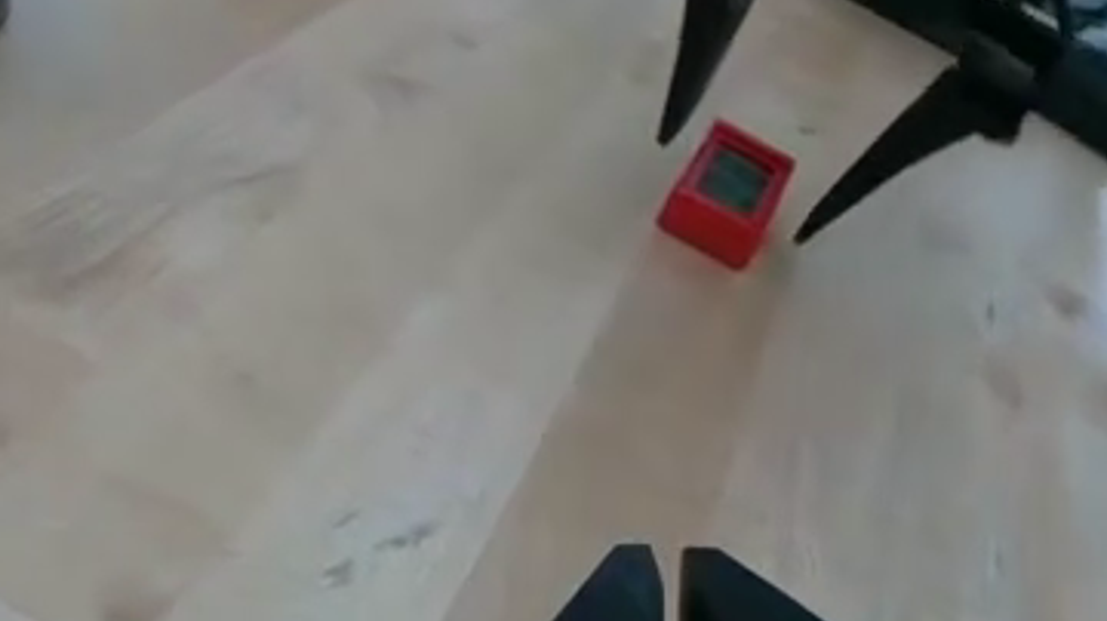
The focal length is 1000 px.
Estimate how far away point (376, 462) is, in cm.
22.8
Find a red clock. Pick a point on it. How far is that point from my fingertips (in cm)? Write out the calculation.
Where the fingertips would meet: at (666, 581), depth ≈ 11.0 cm
Red clock: at (721, 210), depth ≈ 32.9 cm
Ahead = object depth - fingertip depth = 32.9 - 11.0 = 21.9 cm
Right of the fingertips ≈ 3.8 cm
Down from the fingertips ≈ -8.4 cm
Straight-line distance = √(ahead² + right² + down²) = √(21.9² + 3.8² + (-8.4)²) = 23.8 cm
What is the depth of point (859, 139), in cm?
44.5
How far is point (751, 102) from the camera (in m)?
0.43
